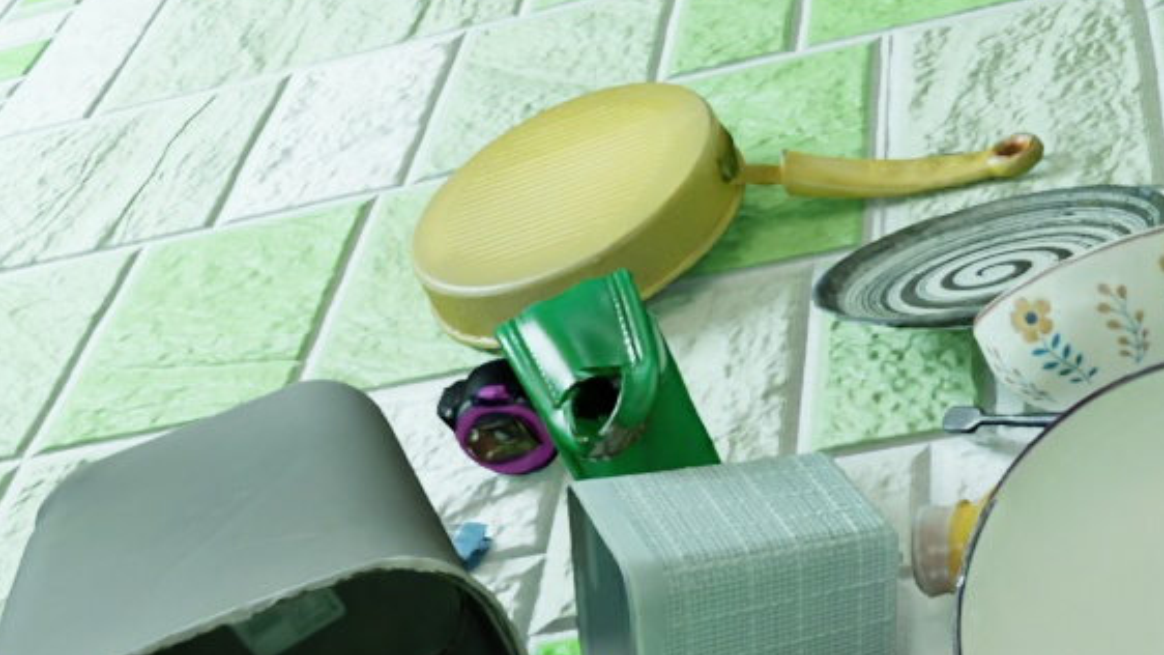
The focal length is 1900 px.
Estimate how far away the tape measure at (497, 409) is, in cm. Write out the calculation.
Edges: (471, 369), (532, 473)
Actual span ≈ 5.9 cm
Apparent span = √((532 - 471)² + (473 - 369)²) = 121 px
Distance = focal length · actual span / apparent span = 1900 · 5.9 / 121 = 92.6 cm
